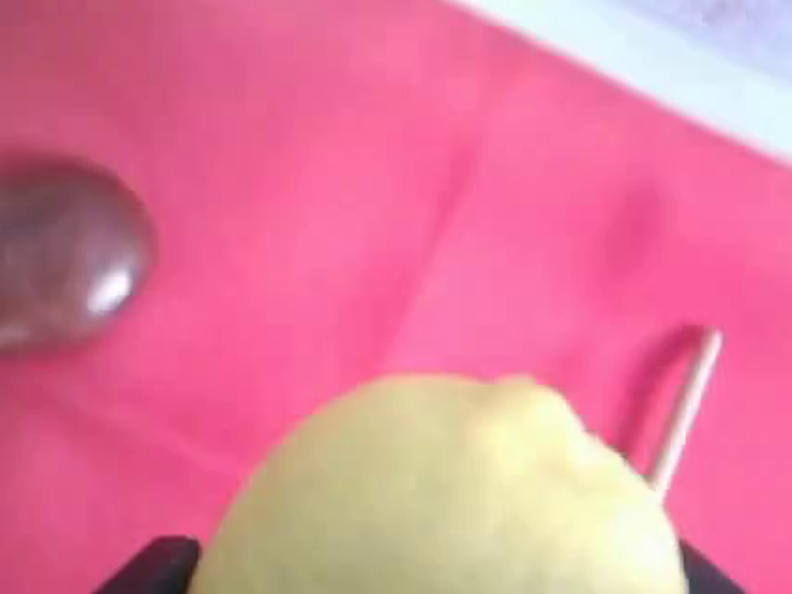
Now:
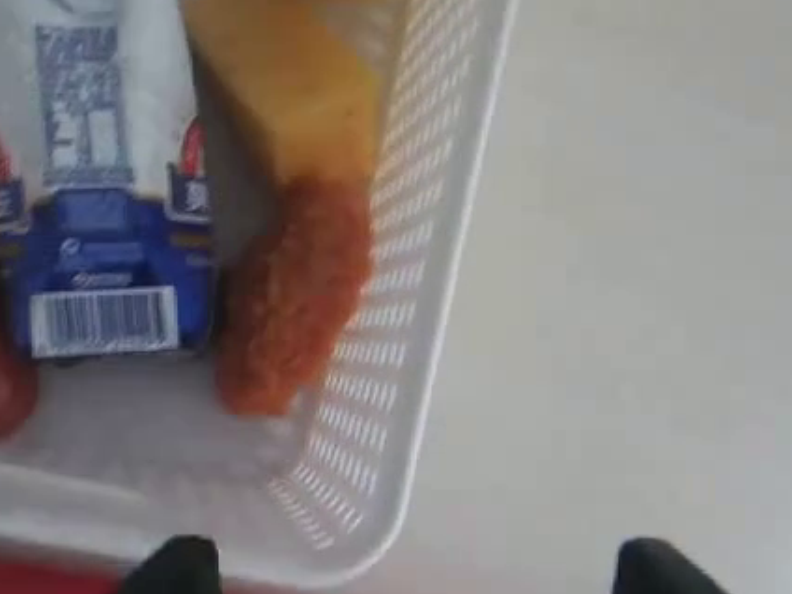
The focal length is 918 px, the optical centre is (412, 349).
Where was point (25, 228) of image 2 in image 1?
out of view
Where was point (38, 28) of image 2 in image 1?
out of view
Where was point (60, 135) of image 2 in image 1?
out of view
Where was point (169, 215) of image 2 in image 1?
out of view
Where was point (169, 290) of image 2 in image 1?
out of view
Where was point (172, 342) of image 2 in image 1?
out of view
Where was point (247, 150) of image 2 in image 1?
out of view
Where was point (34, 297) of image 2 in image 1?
out of view
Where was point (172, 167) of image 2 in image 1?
out of view
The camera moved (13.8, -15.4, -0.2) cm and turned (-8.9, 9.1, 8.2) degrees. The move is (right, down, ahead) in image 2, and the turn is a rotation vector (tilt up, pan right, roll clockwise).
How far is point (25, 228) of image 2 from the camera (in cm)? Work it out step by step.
Same point in image 1: out of view, so can't triangulate
Estimated depth ≈ 21.5 cm
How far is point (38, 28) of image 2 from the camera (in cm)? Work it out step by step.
Same point in image 1: out of view, so can't triangulate
Estimated depth ≈ 21.2 cm
